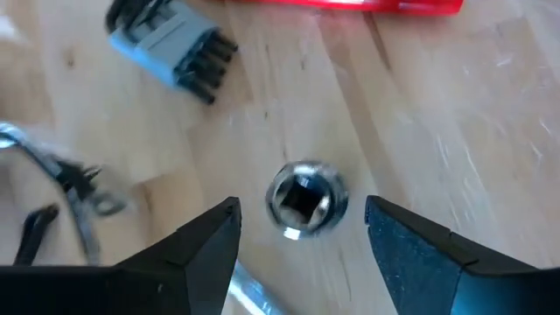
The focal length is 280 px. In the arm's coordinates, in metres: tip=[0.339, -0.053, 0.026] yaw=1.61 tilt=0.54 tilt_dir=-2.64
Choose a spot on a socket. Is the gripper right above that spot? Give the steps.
Socket: pixel (304, 198)
Where the gripper would land: (308, 209)
Error right in the picture ~ 0.004 m
Error up in the picture ~ 0.005 m
Picture right, in the arm's axes = (cos(yaw), sin(yaw)) = (cos(1.61), sin(1.61)) = (-0.039, 0.999)
Picture up, in the arm's axes = (-sin(yaw), cos(yaw)) = (-0.999, -0.039)
Move = error right * picture right + error up * picture up = 0.004 * (-0.039, 0.999) + 0.005 * (-0.999, -0.039) = (-0.005, 0.004) m
Goal = tip + move = (0.339, -0.053) + (-0.005, 0.004) = (0.334, -0.049) m
Distance to move = sqrt((-0.005)**2 + 0.004**2) = 0.006 m
Lined up (within 0.02 m)? 0.006 < 0.02, so yes
